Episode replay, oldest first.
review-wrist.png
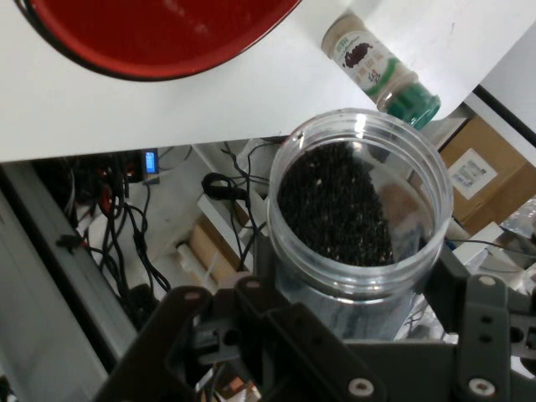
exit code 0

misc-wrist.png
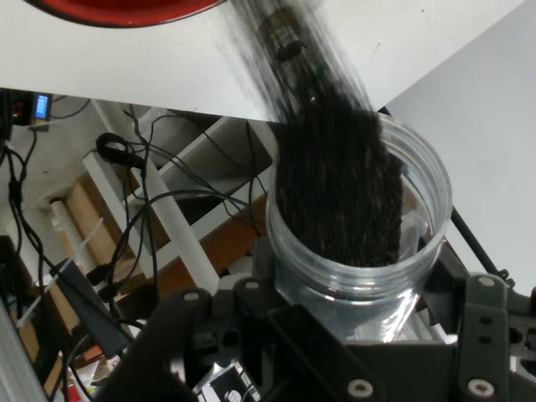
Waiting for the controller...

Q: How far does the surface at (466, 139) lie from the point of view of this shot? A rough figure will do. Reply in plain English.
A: Roughly 0.97 m.
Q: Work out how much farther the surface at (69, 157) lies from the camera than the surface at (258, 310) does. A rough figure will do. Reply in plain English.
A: It's 1.42 m farther away.
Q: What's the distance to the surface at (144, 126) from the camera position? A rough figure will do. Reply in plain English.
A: I'd say 1.52 m.
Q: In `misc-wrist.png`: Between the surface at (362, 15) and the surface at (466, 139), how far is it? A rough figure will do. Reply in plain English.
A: 0.56 m or so.
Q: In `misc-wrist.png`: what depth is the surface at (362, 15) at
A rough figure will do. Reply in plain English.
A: About 0.49 m.
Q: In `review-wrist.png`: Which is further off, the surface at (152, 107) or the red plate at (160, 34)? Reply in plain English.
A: That's the surface at (152, 107).
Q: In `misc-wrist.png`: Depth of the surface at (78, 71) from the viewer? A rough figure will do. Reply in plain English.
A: It's about 0.33 m away.
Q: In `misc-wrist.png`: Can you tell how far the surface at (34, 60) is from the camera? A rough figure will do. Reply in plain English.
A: 0.30 m from the camera.
